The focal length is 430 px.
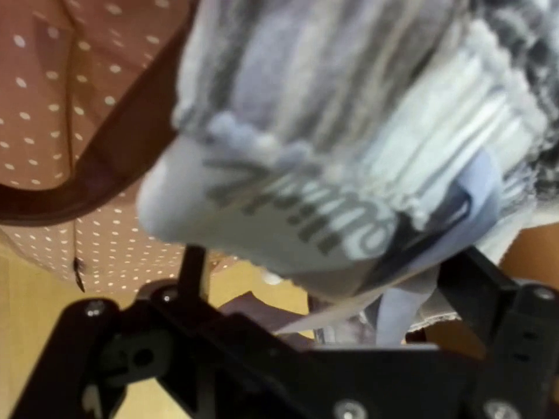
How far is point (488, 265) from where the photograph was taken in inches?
5.47

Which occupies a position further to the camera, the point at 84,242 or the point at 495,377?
the point at 84,242

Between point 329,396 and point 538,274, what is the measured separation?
0.731 m

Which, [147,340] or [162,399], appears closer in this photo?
[147,340]

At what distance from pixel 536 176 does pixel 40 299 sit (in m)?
0.473

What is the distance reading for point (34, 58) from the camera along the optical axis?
159 millimetres

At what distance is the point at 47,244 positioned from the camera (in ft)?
1.054

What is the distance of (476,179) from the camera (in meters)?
0.106

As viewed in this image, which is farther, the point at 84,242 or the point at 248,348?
the point at 84,242

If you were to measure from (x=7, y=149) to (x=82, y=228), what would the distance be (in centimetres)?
9.9

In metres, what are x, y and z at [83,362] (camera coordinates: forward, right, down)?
(0.085, -0.041, 0.032)

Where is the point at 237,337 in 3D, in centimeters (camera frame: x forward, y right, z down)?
(9.0, -0.9, 2.7)

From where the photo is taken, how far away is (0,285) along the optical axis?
1.429 ft

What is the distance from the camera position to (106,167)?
0.420 feet

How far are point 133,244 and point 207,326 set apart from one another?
0.794 feet

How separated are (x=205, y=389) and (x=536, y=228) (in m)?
0.746

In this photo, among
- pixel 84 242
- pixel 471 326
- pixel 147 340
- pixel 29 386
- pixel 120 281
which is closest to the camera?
pixel 29 386

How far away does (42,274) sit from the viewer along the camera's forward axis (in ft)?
1.476

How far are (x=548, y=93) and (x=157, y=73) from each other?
0.093 metres

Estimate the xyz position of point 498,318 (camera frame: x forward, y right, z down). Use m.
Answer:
(0.130, 0.064, 0.032)

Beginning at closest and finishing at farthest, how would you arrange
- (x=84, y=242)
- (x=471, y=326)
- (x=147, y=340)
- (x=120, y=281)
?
(x=147, y=340)
(x=471, y=326)
(x=84, y=242)
(x=120, y=281)

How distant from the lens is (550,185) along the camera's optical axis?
0.128m

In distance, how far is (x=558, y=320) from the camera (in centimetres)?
10.6
